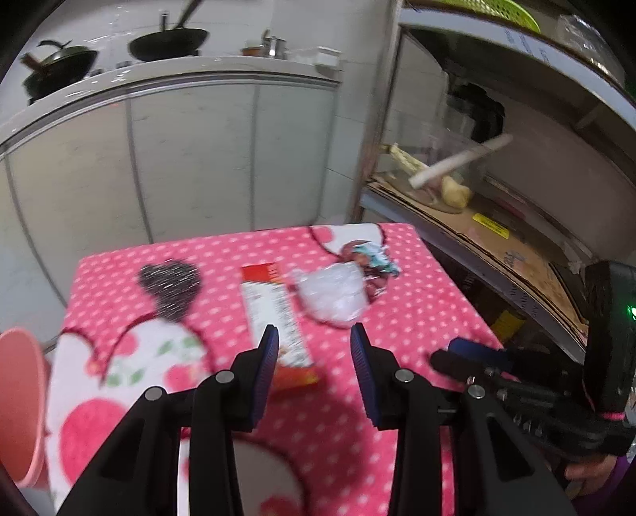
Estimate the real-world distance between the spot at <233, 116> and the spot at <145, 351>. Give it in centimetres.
around 70.2 centimetres

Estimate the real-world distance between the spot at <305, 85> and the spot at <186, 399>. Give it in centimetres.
around 94.3 centimetres

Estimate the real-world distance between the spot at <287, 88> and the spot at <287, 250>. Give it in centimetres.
around 69.4 centimetres

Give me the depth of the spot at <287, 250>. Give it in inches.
around 12.0 inches

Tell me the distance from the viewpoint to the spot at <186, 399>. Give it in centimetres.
around 7.0 centimetres

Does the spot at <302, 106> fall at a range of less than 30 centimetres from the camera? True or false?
false

